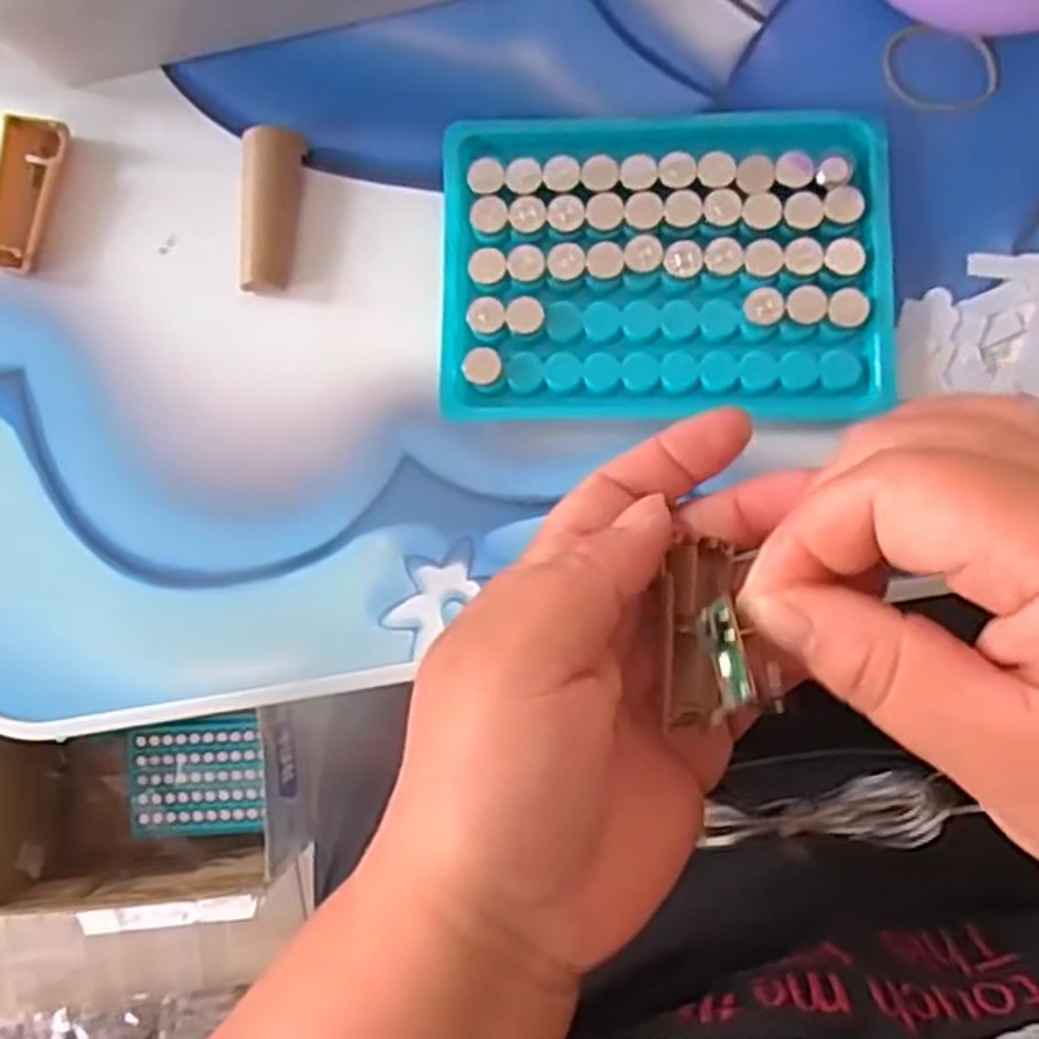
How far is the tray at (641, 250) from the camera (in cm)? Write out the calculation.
Opposite edges: (444, 267), (894, 267)
Real size: about 13.6 cm
Size in pixels = 894 - 444 = 450 px
Focal length: about 940 px
Distance = focal length * real size / size in pixels = 940 * 13.6 / 450 = 28.4 cm
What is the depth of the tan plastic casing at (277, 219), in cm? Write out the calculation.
Opposite edges: (275, 126), (269, 293)
Real size: about 5.3 cm
Size in pixels = sqrt((275 - 269)^2 + (293 - 126)^2) = 167 px
Distance = focal length * real size / size in pixels = 940 * 5.3 / 167 = 29.8 cm
